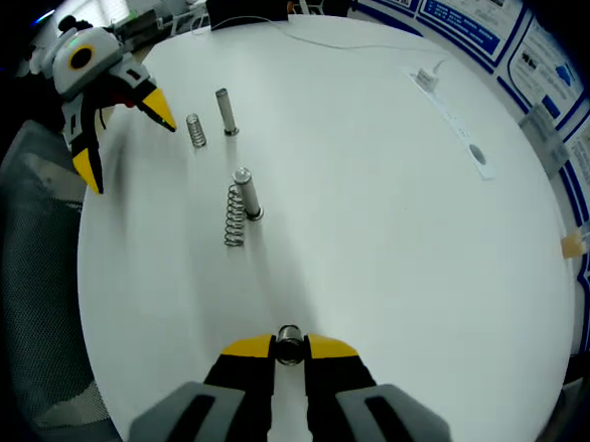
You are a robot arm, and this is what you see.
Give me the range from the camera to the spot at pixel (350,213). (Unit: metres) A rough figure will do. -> 0.18 metres
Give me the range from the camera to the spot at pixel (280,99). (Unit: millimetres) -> 241 millimetres
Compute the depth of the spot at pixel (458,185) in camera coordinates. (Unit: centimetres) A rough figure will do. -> 21 centimetres
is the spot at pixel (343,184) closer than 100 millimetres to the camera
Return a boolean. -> false
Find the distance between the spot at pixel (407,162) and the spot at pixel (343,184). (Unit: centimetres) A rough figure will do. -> 9 centimetres
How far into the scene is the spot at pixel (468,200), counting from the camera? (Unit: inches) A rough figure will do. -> 8 inches
